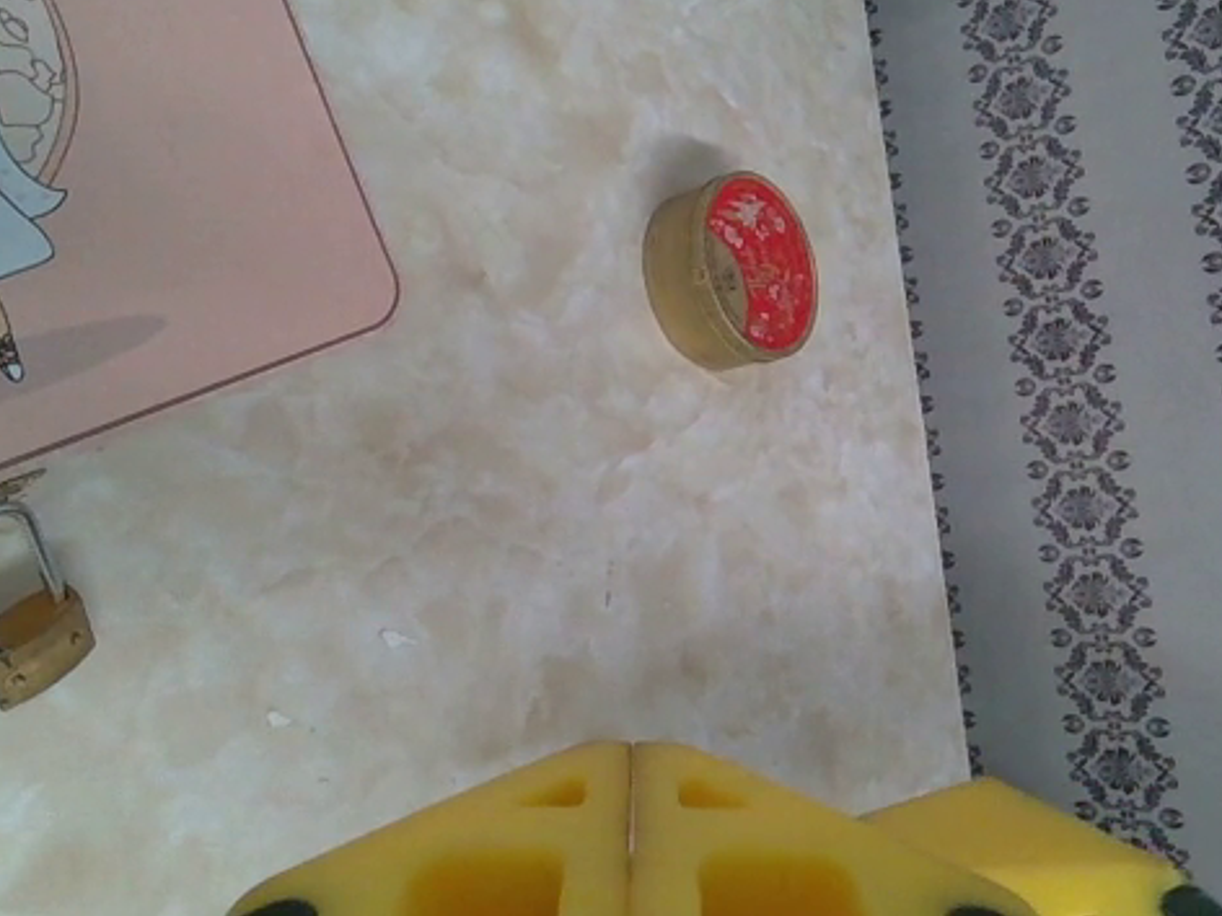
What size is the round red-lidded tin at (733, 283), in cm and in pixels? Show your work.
Real size ≈ 9.1 cm
Edges: (701, 187), (760, 361)
Size in the image = √((760 - 701)² + (361 - 187)²) = 184 px
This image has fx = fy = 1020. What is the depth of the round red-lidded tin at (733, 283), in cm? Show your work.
Distance = focal length × real size / size in the image = 1020 × 9.1 / 184 = 50.4 cm
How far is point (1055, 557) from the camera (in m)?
0.72
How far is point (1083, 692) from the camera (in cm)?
70.1
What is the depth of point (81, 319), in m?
0.24
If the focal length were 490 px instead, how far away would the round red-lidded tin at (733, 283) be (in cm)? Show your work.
Distance = focal length × real size / size in the image = 490 × 9.1 / 184 = 24.2 cm
